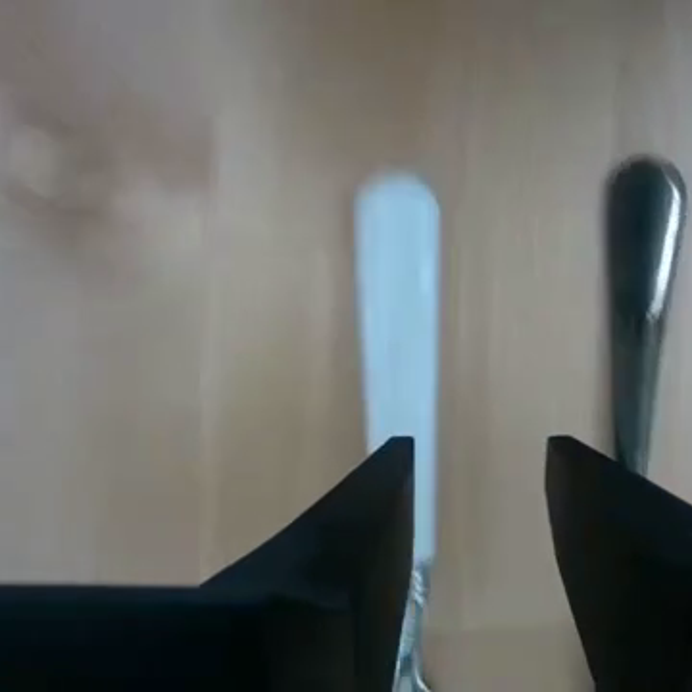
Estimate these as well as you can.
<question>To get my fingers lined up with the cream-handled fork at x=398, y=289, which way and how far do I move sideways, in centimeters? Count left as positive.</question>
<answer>1.6</answer>
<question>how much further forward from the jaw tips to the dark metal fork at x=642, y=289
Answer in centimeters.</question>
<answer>6.5</answer>
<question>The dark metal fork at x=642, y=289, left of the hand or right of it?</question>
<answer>right</answer>
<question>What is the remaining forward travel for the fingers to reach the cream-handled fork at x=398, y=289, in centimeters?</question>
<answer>5.1</answer>
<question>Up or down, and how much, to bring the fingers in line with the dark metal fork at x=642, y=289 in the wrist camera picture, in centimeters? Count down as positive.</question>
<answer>-1.5</answer>
